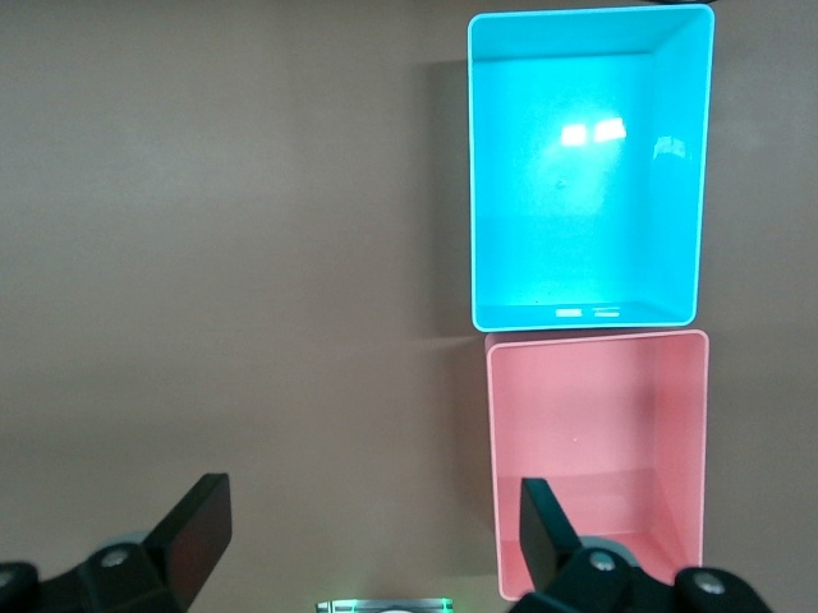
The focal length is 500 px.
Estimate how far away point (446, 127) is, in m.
0.595
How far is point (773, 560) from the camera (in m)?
0.670
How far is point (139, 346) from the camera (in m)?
0.645
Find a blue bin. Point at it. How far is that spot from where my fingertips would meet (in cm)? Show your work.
Where the fingertips would meet: at (379, 488), depth ≈ 16.4 cm
Blue bin: at (582, 166), depth ≈ 59.8 cm
Ahead = object depth - fingertip depth = 59.8 - 16.4 = 43.4 cm
Right of the fingertips ≈ 21.7 cm
Down from the fingertips ≈ -23.2 cm
Total distance = √(ahead² + right² + down²) = √(43.4² + 21.7² + (-23.2)²) = 53.8 cm
